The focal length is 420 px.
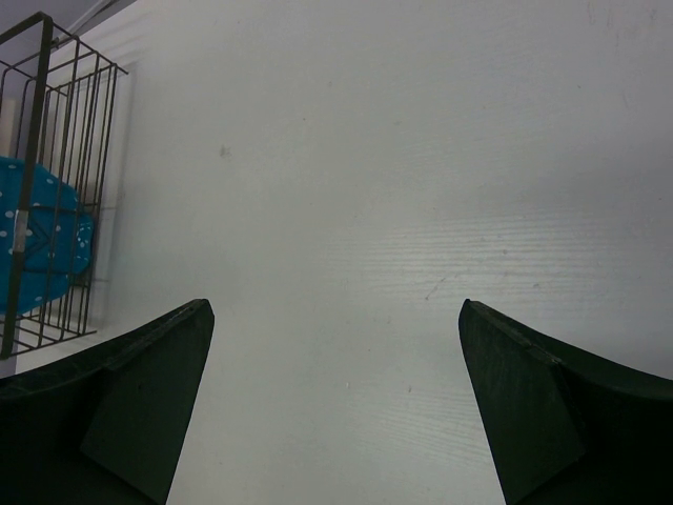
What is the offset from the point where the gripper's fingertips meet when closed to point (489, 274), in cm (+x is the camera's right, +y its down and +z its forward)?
(10.6, -0.5, 13.1)

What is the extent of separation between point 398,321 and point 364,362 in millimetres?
44

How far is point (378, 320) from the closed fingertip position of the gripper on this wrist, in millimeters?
180

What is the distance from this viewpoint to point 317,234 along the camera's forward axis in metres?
0.363

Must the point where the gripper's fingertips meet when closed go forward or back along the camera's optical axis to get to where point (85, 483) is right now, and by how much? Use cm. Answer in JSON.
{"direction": "back", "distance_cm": 7.1}

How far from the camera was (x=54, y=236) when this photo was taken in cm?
49.9

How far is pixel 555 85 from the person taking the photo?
26.9 centimetres

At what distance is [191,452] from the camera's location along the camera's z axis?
0.423 m

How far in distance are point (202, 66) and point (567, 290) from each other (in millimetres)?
443

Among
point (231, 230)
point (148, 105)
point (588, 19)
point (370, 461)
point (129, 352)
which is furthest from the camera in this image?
point (148, 105)

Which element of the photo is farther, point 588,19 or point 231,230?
point 231,230

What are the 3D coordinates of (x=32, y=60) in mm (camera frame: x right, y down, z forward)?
(-503, -318, 685)

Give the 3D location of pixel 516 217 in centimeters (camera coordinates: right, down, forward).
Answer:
(12.2, -2.2, 27.4)

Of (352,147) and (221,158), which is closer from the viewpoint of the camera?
(352,147)

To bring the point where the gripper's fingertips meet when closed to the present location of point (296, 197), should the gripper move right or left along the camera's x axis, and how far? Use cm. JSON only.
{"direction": "left", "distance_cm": 3.4}

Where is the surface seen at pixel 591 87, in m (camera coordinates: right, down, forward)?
(0.163, -0.103, 0.258)

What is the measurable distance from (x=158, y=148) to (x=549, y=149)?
43.6 cm

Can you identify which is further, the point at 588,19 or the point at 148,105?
the point at 148,105

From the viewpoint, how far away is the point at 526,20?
11.19 inches

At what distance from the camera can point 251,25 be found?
0.440 m

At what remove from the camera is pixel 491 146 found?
28.8 cm

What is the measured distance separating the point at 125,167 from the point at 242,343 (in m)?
0.312

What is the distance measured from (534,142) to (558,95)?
3.3cm

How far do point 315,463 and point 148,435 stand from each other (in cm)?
27.3

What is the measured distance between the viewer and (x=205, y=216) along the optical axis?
448mm

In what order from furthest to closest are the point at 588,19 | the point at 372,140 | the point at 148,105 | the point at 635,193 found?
the point at 148,105
the point at 372,140
the point at 588,19
the point at 635,193

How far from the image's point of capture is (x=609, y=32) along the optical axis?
25.6cm
